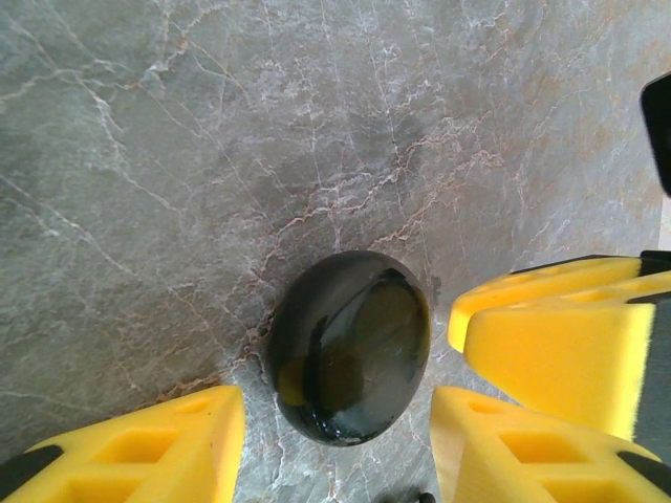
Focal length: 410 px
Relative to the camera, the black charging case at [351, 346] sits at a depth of 9 cm.
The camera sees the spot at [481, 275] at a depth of 17 cm.
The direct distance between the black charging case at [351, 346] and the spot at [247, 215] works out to 4 cm.
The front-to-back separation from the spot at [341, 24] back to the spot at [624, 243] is 23 cm.
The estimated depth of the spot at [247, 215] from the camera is 9 cm.
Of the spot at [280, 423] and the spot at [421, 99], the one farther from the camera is the spot at [421, 99].
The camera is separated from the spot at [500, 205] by 18 cm.
